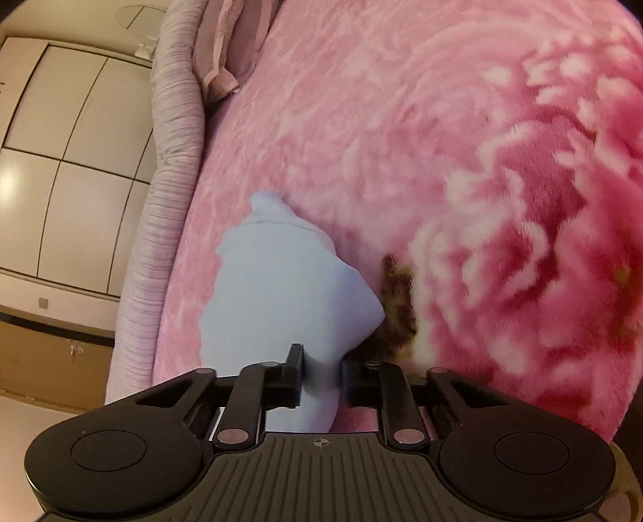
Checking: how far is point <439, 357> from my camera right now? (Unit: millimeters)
~112 mm
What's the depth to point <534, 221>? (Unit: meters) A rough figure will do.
~0.09 m
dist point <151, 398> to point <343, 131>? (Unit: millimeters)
~215 mm
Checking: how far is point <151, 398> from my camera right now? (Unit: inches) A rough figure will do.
~3 in
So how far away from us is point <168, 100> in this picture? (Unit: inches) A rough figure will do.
~24 in
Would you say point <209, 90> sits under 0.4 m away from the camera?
no
